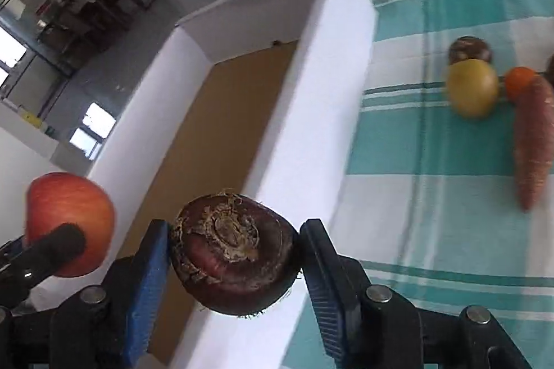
Does the dark wrinkly round fruit near (233, 251) measure narrower than 0.024 meters? (Y/N)
=> N
To get to the dark wrinkly round fruit near (233, 251), does the yellow fruit near (473, 86) need to travel up or down in the frame?
=> Down
Toward the small orange near (520, 76): does the dark wrinkly round fruit near (233, 251) go closer to the camera or farther from the camera?
=> Farther
To end up at the dark wrinkly round fruit near (233, 251), should the yellow fruit near (473, 86) be nudged left or right?
=> Left
In the frame, which way do you look from the small orange near (520, 76) to find the dark wrinkly round fruit near (233, 251): down or up?
=> Down
Relative to where the dark wrinkly round fruit near (233, 251) is, is the yellow fruit near (473, 86) closer to the lens or farther from it?
=> Farther
Is the dark wrinkly round fruit near (233, 251) to the right of the small orange near (520, 76) or to the left of it, in the image?
=> Left
